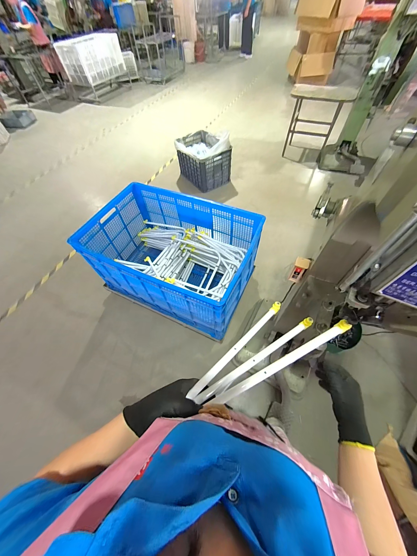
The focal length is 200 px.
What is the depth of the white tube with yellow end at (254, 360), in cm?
47.7
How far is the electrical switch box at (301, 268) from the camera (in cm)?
82.0
